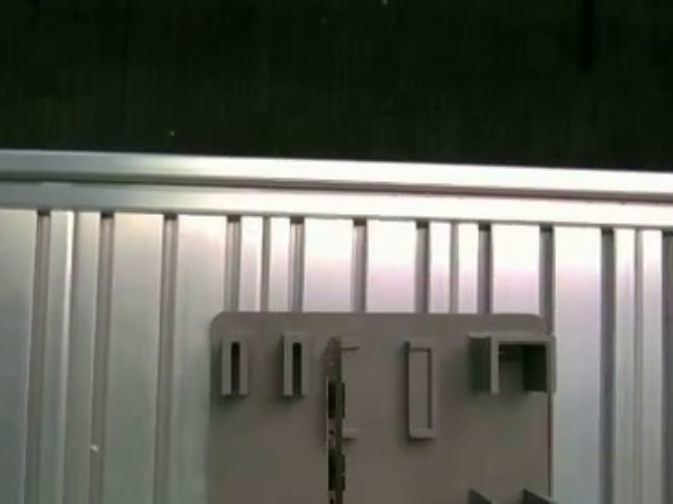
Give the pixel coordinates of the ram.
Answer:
[338,449]

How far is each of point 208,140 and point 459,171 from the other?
848 mm

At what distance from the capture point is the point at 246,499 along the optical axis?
427 millimetres

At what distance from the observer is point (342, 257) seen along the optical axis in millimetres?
458

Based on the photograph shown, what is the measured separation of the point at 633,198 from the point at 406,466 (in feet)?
0.745

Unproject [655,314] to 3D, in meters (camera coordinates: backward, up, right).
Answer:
(-0.473, -0.040, 0.202)

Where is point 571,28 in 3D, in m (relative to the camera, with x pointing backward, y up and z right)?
(-1.354, 0.395, 0.415)

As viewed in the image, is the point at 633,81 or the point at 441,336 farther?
the point at 633,81

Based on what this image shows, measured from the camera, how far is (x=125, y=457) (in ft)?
1.407

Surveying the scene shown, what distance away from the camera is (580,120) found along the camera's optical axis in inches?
52.32

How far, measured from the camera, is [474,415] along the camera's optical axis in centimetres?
44.5

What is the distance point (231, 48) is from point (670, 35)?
78.9 cm

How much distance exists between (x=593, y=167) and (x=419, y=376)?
991mm

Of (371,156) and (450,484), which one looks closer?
(450,484)

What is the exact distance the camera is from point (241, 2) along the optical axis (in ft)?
4.264

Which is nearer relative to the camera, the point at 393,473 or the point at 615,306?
the point at 393,473

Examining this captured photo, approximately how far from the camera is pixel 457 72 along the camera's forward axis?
1.316 meters

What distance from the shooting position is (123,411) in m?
0.433

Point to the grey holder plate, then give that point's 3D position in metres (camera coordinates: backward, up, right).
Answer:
(439,488), at (-0.437, -0.144, 0.062)
